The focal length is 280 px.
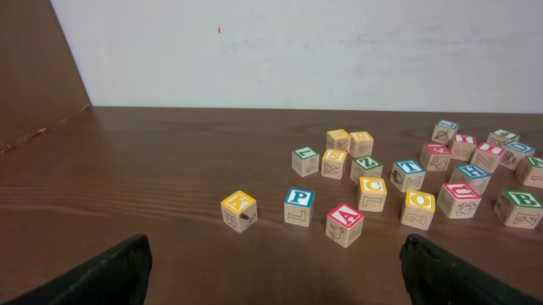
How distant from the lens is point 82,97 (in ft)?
2.167

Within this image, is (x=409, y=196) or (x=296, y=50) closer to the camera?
(x=409, y=196)

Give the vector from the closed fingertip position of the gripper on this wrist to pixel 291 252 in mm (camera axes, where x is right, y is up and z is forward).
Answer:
(20, -72, 197)

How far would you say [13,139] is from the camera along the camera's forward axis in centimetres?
51.5

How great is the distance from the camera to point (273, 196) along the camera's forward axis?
1.217 feet

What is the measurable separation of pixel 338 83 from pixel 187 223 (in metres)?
0.417

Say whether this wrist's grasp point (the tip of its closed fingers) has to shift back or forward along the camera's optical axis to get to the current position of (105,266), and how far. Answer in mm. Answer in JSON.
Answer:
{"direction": "back", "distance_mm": 23}

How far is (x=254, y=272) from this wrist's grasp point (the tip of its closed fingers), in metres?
0.199

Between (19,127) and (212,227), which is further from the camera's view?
(19,127)

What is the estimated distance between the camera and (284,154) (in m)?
0.459

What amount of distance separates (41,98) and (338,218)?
2.086 ft

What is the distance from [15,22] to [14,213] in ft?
1.252

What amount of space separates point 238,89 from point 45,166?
38.0 centimetres

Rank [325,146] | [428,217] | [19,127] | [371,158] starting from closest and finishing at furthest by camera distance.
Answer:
1. [428,217]
2. [371,158]
3. [325,146]
4. [19,127]

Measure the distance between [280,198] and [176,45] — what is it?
42.0cm

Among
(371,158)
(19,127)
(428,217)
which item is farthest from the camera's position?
(19,127)

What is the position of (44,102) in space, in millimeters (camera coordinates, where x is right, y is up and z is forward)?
(-479, 106, 569)

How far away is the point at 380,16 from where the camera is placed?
0.509 meters

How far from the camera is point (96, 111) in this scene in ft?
2.135

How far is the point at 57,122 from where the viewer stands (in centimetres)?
59.9

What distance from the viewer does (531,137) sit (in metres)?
0.480

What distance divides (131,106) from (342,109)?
1.653 ft

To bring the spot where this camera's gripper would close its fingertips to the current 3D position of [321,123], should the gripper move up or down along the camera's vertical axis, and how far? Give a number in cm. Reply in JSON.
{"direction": "up", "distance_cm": 9.3}

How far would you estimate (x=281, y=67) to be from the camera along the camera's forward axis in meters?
0.578

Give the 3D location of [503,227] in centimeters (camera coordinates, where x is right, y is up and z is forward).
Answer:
(26.2, -8.5, 31.1)

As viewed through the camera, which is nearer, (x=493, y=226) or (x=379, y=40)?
(x=493, y=226)

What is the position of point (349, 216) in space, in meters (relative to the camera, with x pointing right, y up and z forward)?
(0.081, -0.068, 0.293)
